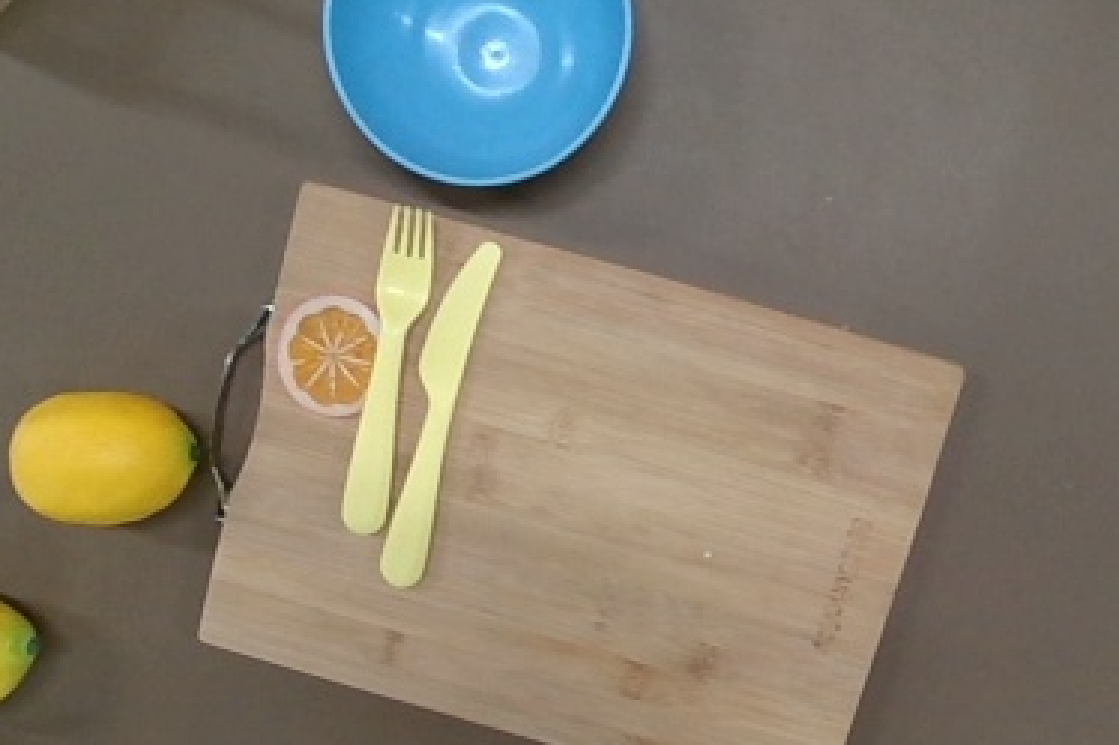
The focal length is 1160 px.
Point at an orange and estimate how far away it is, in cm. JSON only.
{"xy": [327, 342], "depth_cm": 56.1}
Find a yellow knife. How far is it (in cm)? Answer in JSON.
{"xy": [447, 348], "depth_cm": 55.8}
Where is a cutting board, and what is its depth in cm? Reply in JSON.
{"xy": [686, 483], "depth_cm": 56.5}
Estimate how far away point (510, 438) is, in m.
0.566
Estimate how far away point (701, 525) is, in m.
0.567
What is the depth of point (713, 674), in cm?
57.8
